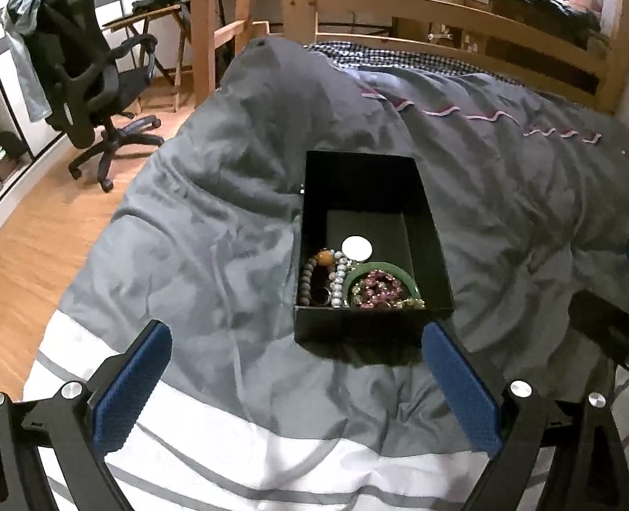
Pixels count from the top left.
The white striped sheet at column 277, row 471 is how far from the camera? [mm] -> Relative to the camera, the white striped sheet at column 277, row 471 sits at a depth of 163 mm.
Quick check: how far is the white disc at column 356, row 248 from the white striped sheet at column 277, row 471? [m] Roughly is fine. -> The distance from the white disc at column 356, row 248 to the white striped sheet at column 277, row 471 is 0.22 m.
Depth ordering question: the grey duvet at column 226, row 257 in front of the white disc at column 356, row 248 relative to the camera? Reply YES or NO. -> YES.
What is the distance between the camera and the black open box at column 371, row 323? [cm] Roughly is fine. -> The black open box at column 371, row 323 sits 22 cm from the camera.
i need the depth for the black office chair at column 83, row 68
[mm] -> Measured from the camera, the black office chair at column 83, row 68 is 847 mm away.
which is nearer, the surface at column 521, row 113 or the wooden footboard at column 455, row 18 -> Of the surface at column 521, row 113 and the wooden footboard at column 455, row 18, nearest the camera position is the surface at column 521, row 113.
